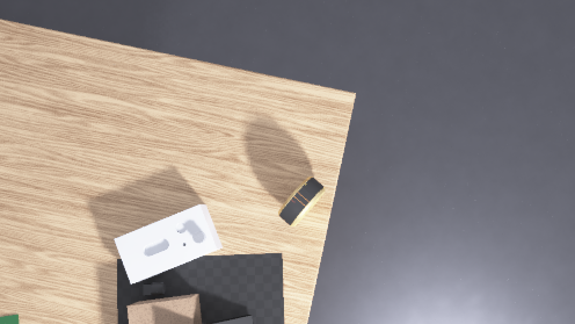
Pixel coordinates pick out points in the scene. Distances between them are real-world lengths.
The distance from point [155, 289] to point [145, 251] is 6.9 cm.
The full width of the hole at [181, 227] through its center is 1.8 cm.
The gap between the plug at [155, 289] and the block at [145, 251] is 0.8 cm.
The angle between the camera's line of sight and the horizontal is 83 degrees.
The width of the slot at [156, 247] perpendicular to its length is 1.9 cm.
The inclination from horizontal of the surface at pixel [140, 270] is 0 degrees.
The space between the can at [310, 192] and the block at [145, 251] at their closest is 11.3 cm.
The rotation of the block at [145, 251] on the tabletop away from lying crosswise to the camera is 22 degrees.
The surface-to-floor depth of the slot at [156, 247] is 0.9 cm.
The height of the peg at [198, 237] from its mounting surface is 1.4 cm.
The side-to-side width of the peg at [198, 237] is 1.9 cm.
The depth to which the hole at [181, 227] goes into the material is 0.4 cm.
